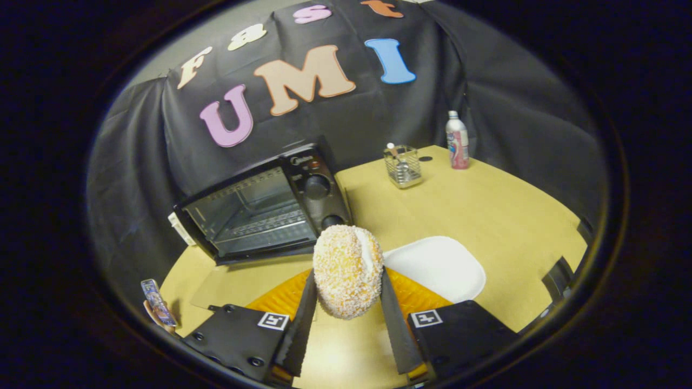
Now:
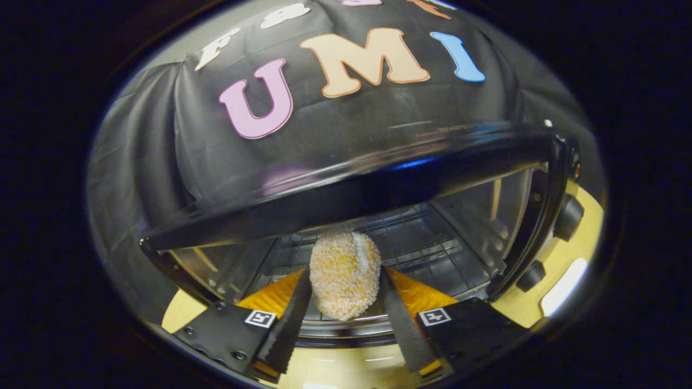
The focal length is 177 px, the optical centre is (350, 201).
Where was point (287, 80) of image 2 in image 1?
[247, 102]
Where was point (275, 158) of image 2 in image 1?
[244, 160]
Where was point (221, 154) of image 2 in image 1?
[206, 159]
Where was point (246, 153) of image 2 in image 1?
[223, 157]
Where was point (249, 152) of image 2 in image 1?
[225, 156]
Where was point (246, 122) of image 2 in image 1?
[221, 134]
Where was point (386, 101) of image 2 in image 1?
[319, 113]
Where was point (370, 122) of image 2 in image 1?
[306, 130]
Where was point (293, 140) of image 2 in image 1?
[255, 147]
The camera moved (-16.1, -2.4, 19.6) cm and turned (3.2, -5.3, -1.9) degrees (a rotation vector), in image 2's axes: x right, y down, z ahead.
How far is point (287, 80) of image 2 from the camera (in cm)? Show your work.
Match in image 1: (247, 102)
Lens distortion: too large to triangulate
Depth by eye: about 40.0 cm
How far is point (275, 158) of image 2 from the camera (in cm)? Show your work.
Match in image 1: (244, 160)
Lens distortion: too large to triangulate
Depth by eye: about 53.4 cm
